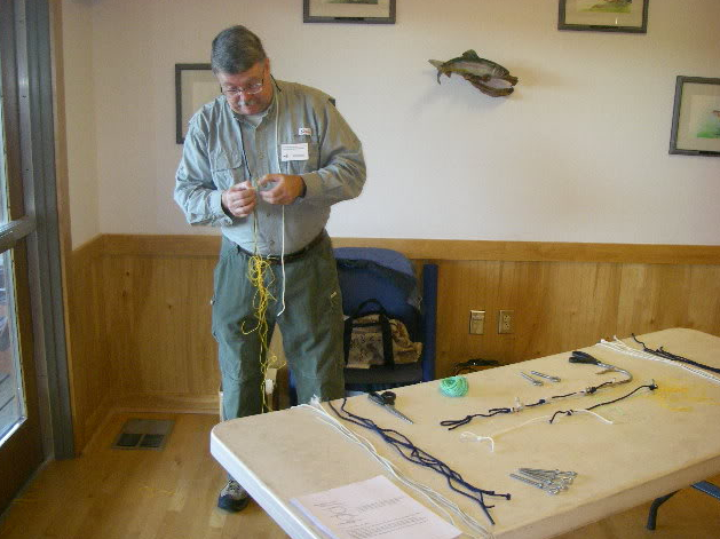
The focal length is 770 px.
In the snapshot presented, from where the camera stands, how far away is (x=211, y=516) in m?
2.60

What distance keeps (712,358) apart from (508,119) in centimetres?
145

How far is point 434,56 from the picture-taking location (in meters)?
3.18

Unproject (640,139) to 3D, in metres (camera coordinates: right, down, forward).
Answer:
(1.21, -0.56, 3.30)

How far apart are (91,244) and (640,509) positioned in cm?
232

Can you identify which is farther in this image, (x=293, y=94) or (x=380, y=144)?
(x=380, y=144)

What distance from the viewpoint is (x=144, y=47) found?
3140 mm

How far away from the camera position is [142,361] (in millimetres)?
3418

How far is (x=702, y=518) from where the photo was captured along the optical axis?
267 cm

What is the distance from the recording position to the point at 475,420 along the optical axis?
1716 mm

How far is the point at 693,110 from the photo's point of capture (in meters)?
3.27

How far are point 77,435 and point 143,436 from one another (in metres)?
0.30

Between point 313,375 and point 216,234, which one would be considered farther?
point 216,234

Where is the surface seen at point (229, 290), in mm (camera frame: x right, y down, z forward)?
(-413, 65, 2429)

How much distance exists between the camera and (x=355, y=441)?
5.19ft

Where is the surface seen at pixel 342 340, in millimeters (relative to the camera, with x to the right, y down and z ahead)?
(-58, 240, 2598)

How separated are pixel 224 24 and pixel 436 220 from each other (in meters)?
1.20

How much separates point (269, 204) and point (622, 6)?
1.83 meters

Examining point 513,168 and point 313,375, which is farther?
point 513,168

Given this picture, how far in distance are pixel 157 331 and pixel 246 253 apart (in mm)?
1179

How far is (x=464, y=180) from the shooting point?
10.8 feet
